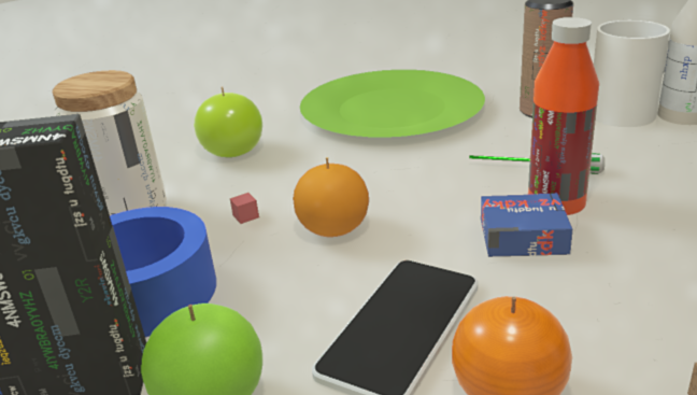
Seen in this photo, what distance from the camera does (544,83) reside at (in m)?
0.536

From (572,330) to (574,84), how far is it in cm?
19.9

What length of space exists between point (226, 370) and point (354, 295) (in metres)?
0.149

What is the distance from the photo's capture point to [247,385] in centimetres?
39.0

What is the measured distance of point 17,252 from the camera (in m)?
0.372

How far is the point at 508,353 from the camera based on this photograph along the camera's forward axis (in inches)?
14.09

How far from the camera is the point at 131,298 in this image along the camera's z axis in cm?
43.7

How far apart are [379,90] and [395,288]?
1.441ft

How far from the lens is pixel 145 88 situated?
968 mm

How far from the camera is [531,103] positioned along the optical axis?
2.496 feet

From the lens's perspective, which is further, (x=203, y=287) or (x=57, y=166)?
(x=203, y=287)

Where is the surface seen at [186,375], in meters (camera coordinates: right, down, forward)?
(-0.090, 0.098, 0.371)

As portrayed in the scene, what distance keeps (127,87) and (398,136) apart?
0.286 metres

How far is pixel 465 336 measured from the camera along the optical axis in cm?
37.8

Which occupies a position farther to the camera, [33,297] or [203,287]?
[203,287]

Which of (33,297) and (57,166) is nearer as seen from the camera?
(57,166)

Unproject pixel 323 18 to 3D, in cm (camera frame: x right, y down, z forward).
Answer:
(-4.8, -33.9, 125.6)
